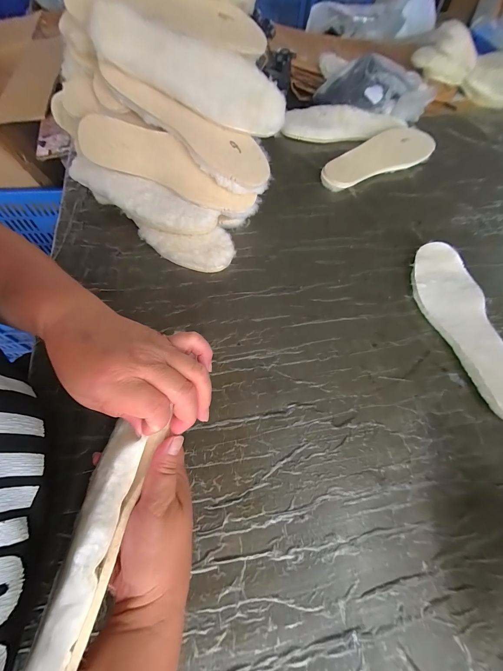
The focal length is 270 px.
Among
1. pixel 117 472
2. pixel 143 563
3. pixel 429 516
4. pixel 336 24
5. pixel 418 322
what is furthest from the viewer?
pixel 336 24

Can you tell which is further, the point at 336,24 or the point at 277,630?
the point at 336,24

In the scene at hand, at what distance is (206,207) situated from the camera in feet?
1.356

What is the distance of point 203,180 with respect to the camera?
1.349ft

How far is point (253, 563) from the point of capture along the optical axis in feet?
0.858

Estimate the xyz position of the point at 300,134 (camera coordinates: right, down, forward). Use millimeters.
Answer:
(106, -436, 582)

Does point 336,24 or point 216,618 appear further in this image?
point 336,24

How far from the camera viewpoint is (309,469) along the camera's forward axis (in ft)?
0.995

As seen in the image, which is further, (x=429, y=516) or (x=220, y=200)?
(x=220, y=200)

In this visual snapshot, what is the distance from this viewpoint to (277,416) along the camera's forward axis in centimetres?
32.9

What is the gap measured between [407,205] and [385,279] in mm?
185

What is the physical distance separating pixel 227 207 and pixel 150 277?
16.1 centimetres

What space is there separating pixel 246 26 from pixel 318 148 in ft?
0.842

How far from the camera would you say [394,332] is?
389mm

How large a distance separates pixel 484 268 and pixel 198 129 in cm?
50.5

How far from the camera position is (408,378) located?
35.7 cm

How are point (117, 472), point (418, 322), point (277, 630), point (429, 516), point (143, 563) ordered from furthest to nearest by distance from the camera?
point (418, 322) → point (429, 516) → point (277, 630) → point (117, 472) → point (143, 563)

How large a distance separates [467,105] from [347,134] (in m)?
0.412

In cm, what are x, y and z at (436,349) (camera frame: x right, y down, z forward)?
(26.1, 1.9, 38.0)

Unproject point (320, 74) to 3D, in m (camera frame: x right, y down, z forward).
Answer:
(0.166, -0.630, 0.647)

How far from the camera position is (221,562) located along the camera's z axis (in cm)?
26.1

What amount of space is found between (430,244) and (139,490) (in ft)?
1.699

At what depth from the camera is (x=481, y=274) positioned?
0.442 m
